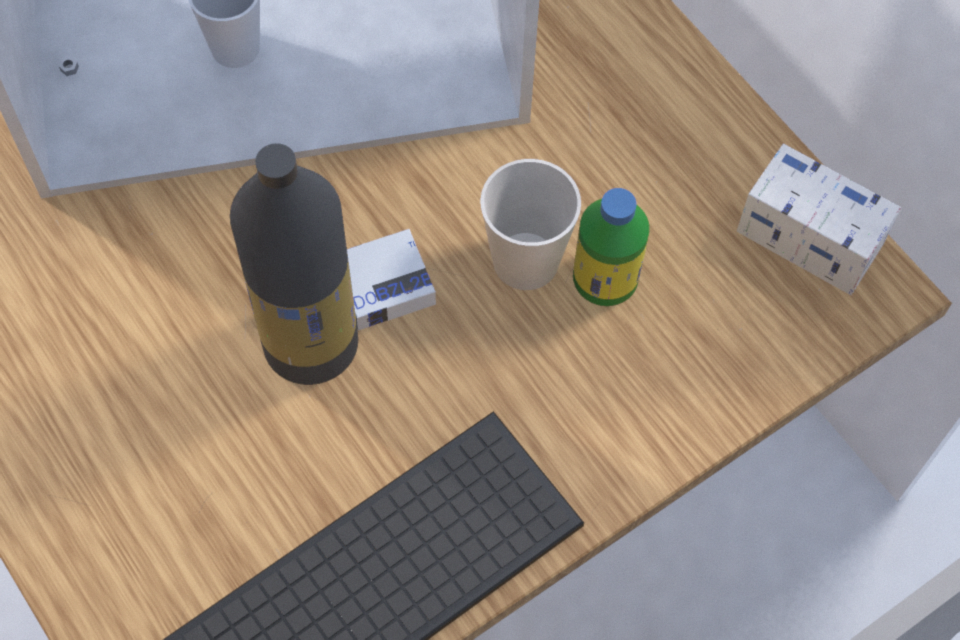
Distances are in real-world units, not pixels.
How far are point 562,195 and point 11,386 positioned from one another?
526 millimetres

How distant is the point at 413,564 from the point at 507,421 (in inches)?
6.31

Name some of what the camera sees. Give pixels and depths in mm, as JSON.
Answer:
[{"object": "cup", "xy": [529, 217], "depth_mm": 1477}, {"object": "nut", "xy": [68, 62], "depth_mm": 1563}]

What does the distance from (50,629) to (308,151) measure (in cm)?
50.7

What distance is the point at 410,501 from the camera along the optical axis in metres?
1.367

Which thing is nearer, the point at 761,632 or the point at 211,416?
the point at 211,416

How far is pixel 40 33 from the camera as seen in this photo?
62.31 inches

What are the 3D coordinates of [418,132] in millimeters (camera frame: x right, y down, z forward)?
(-60, -182, 1537)

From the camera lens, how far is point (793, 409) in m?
1.425

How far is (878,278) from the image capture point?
4.873 ft

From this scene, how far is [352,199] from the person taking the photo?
1.516 metres

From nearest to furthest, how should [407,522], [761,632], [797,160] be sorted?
1. [407,522]
2. [797,160]
3. [761,632]

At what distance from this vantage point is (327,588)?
4.370ft

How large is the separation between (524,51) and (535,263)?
0.199 metres

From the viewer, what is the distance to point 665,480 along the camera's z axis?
4.571ft

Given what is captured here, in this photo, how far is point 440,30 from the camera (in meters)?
1.591

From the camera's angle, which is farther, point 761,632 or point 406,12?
point 761,632

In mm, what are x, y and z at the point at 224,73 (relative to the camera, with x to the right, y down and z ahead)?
(-253, -244, 1564)
